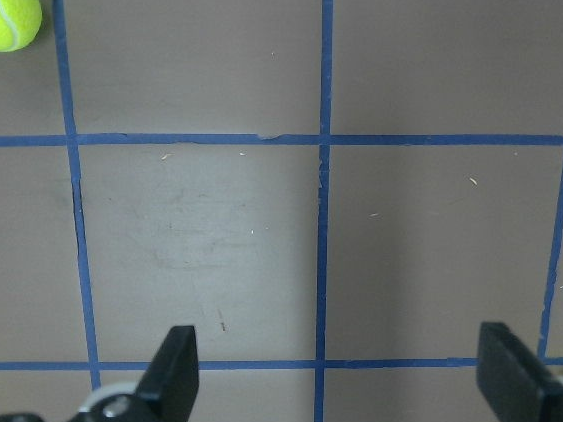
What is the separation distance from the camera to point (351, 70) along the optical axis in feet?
1.421

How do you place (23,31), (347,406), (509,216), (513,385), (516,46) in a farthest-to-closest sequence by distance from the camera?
(347,406)
(509,216)
(516,46)
(23,31)
(513,385)

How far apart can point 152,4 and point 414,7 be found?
0.235 metres

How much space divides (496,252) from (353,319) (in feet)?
0.532

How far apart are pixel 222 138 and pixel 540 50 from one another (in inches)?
12.15

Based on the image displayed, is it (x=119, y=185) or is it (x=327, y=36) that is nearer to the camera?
(x=327, y=36)

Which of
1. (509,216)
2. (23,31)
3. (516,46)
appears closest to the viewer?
(23,31)

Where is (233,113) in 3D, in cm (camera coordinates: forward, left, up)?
(44.4, 4.5, 9.2)

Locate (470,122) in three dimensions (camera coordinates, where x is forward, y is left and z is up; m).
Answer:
(0.441, -0.181, 0.085)

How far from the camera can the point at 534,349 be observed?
489 mm

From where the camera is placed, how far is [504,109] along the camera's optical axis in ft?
1.437

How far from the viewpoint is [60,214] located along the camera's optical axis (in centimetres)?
46.7

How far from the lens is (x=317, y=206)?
460 mm

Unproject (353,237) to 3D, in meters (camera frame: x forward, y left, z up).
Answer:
(0.467, -0.072, -0.027)

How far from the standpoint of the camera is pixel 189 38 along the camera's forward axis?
0.431 metres

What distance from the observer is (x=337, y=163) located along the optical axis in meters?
0.452

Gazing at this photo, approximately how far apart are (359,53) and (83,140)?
0.889 ft

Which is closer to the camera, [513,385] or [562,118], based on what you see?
[513,385]

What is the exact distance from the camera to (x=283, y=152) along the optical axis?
0.450 meters

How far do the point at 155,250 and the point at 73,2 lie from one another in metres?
0.237

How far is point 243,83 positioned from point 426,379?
0.364 m

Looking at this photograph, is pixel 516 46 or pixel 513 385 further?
pixel 516 46

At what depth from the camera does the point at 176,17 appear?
427 millimetres
